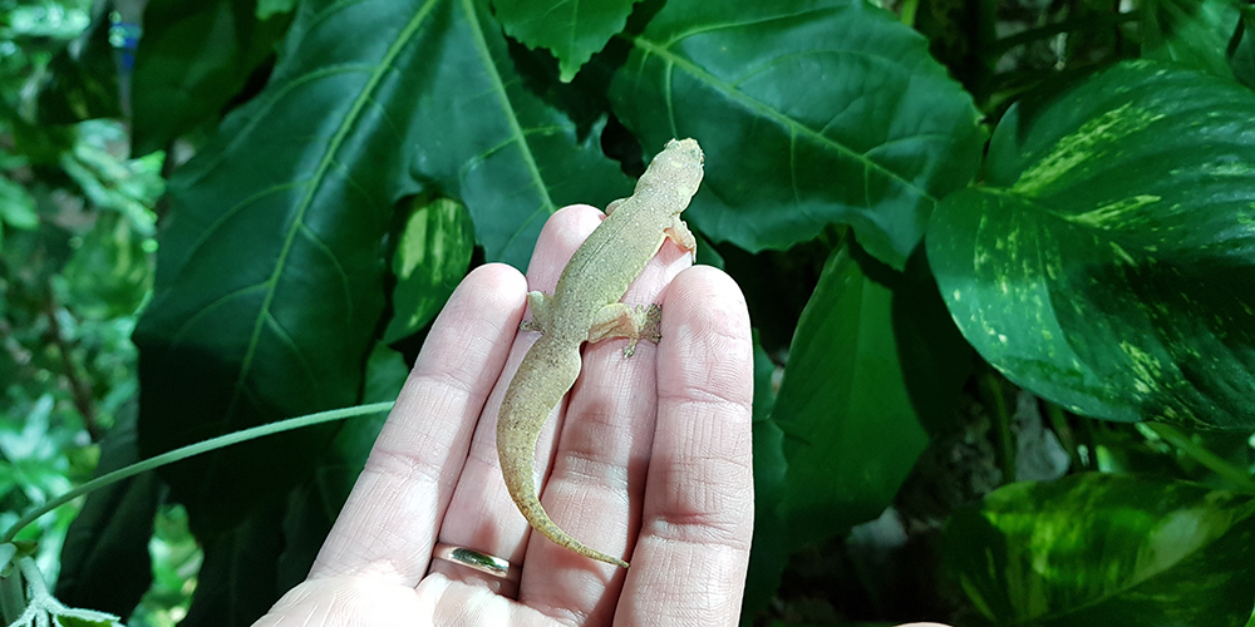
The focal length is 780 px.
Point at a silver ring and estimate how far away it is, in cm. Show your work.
Pixel: (477, 561)
Endpoints: (436, 548), (520, 573)
Size in the image = √((520 - 436)² + (573 - 548)²) = 88 px
True size ≈ 1.9 cm
Depth = focal length × true size / size in the image = 780 × 1.9 / 88 = 16.8 cm
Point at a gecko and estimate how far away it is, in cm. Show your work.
Pixel: (591, 320)
Endpoints: (512, 497), (682, 139)
Size in the image = √((682 - 512)² + (497 - 139)²) = 396 px
True size ≈ 9.6 cm
Depth = focal length × true size / size in the image = 780 × 9.6 / 396 = 18.9 cm
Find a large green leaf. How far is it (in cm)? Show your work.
Pixel: (845, 408)
Endpoints: (837, 531), (847, 247)
Size in the image = √((847 - 837)² + (531 - 247)²) = 284 px
True size ≈ 7.4 cm
Depth = focal length × true size / size in the image = 780 × 7.4 / 284 = 20.3 cm
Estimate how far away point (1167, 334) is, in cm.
16.1
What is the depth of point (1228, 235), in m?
0.16
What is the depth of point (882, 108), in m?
0.19
